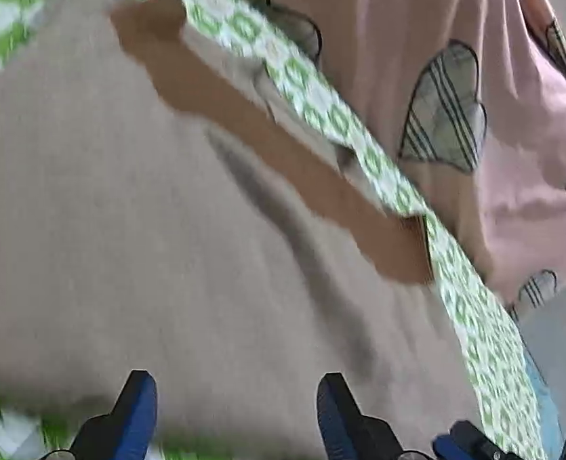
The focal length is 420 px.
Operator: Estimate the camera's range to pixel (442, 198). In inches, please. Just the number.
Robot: 26.5
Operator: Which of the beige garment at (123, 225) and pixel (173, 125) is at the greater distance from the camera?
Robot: pixel (173, 125)
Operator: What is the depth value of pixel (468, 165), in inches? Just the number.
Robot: 24.9
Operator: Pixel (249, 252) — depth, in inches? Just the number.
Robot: 9.1
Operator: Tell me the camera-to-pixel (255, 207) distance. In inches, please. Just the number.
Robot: 10.2
